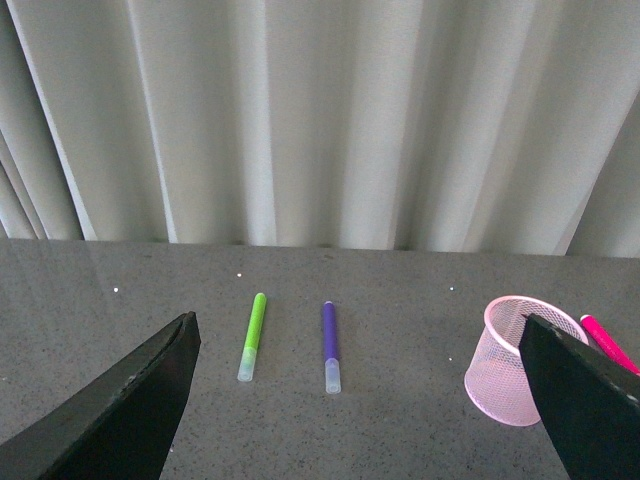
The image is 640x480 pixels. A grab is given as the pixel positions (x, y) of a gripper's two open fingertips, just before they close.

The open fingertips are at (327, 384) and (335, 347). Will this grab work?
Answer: No

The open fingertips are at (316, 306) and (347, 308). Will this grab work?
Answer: No

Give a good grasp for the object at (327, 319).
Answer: [[314, 345], [347, 345]]

